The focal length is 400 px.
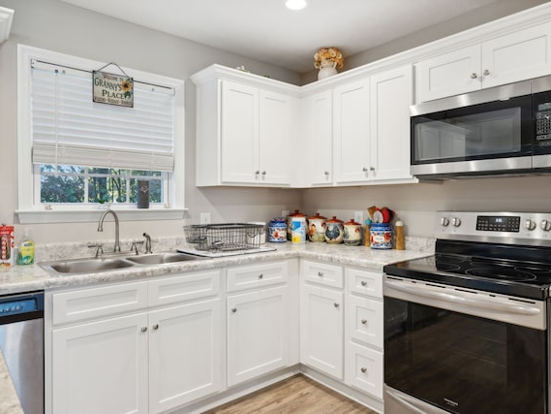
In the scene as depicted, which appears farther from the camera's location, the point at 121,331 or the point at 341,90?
the point at 341,90

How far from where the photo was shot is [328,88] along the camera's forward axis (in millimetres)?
3038

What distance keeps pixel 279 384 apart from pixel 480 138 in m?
2.02

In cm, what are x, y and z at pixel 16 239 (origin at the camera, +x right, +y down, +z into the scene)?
(-147, 19, 230)

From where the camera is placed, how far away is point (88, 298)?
1926 mm

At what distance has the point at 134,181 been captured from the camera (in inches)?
110

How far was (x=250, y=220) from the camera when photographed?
3346 millimetres

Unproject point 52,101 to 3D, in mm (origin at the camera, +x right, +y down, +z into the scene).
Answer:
(-1351, -641, 2453)

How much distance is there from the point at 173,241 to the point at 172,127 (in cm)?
83

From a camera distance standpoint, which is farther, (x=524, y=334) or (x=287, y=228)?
(x=287, y=228)

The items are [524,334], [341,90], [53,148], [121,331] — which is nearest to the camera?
[524,334]

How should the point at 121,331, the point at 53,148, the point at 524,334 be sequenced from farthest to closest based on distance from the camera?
1. the point at 53,148
2. the point at 121,331
3. the point at 524,334

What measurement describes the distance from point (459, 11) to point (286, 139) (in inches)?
58.4

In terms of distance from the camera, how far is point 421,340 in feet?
6.57

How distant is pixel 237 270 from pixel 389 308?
93cm

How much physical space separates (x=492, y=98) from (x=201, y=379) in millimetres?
2229

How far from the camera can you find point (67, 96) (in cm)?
250

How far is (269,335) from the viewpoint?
2.63 metres

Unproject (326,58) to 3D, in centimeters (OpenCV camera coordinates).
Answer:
(41, -117, 310)

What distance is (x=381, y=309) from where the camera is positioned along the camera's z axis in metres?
2.25

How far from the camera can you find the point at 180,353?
7.31 feet

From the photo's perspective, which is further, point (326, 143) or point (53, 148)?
point (326, 143)

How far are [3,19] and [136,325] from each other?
165 cm
